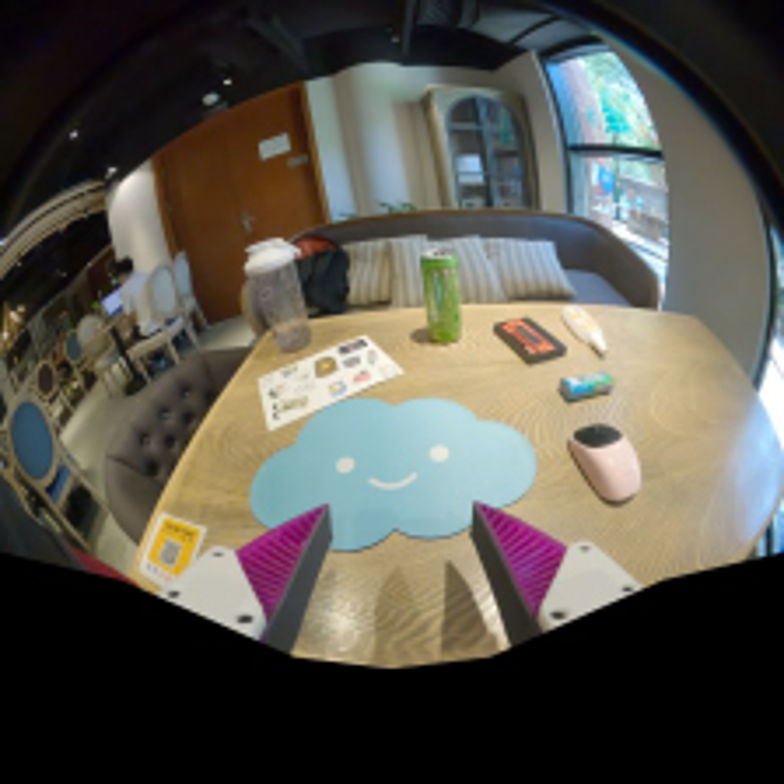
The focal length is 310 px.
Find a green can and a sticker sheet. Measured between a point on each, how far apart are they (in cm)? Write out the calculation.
Green can: at (439, 271), depth ≈ 43.1 cm
Sticker sheet: at (302, 386), depth ≈ 47.3 cm
Gap in the image plane ≈ 27.3 cm
Depth gap = 47.3 - 43.1 = 4.2 cm
Distance = √(gap in the image plane² + depth gap²) = √(27.3² + 4.2²) = 27.6 cm
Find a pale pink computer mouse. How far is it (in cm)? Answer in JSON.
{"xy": [607, 456], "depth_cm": 25.5}
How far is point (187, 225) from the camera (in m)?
2.42
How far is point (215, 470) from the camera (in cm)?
35.3
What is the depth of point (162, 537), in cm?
26.8
